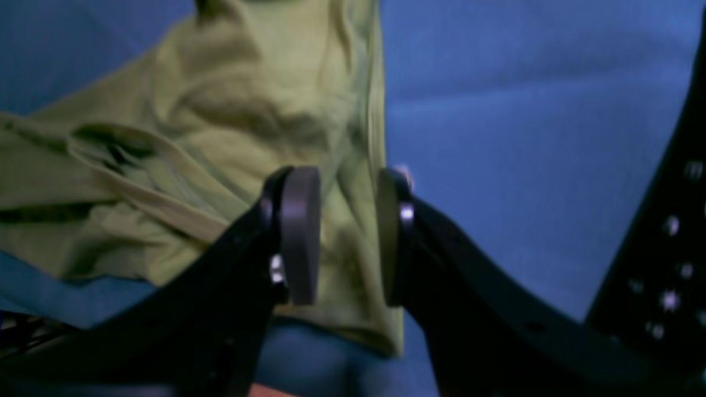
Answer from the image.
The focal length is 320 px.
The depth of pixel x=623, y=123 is 13 centimeters.
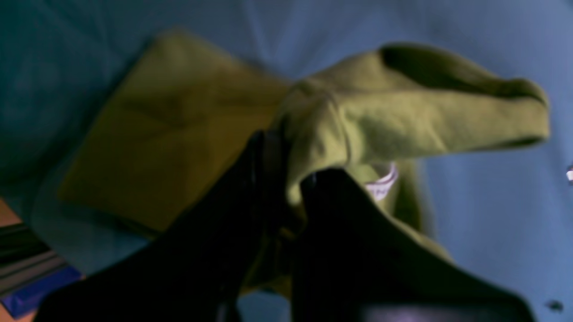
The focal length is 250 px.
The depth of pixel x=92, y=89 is 22 centimeters.
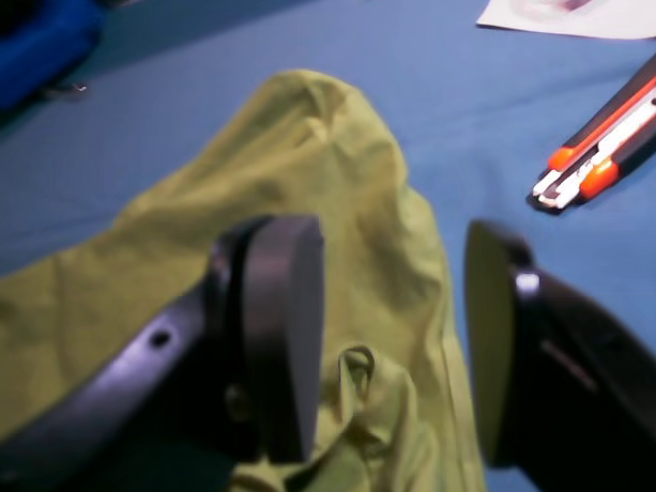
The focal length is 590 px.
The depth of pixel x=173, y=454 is 8 centimeters.
